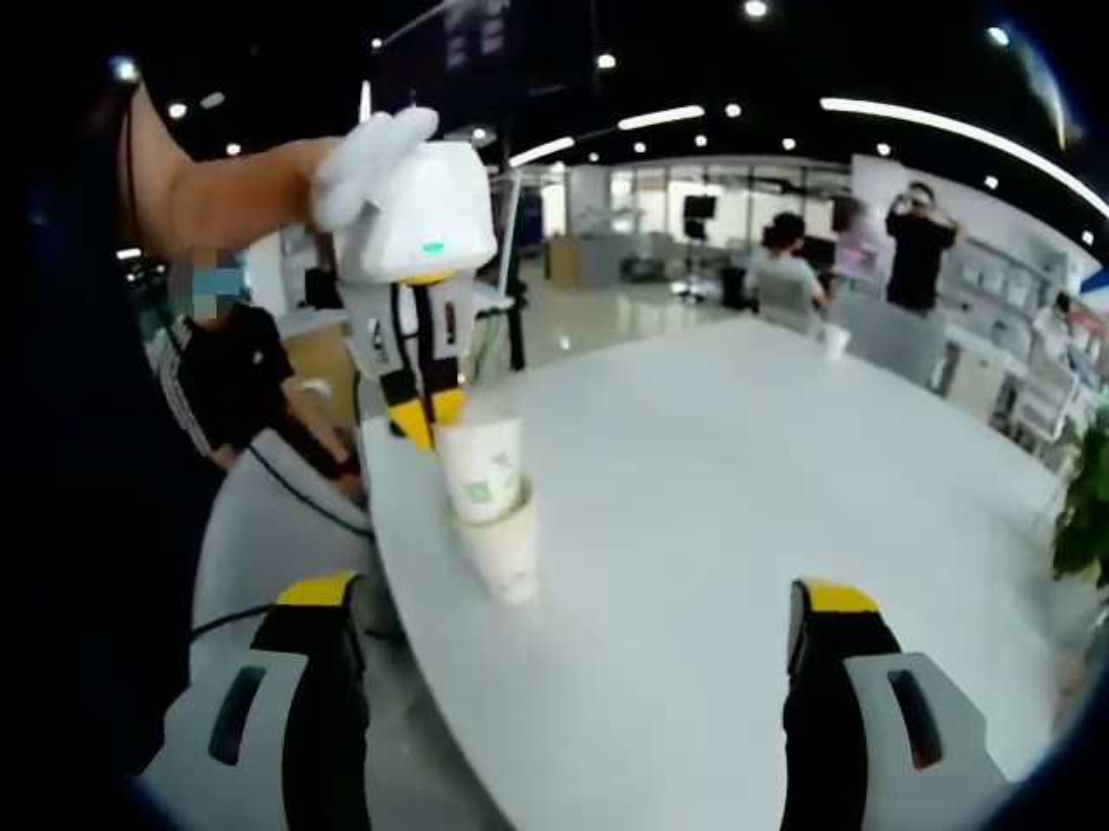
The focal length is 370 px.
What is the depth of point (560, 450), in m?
0.503
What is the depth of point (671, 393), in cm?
64.1
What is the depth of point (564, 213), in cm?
500.2
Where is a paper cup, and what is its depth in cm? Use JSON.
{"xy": [479, 454], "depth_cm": 23.2}
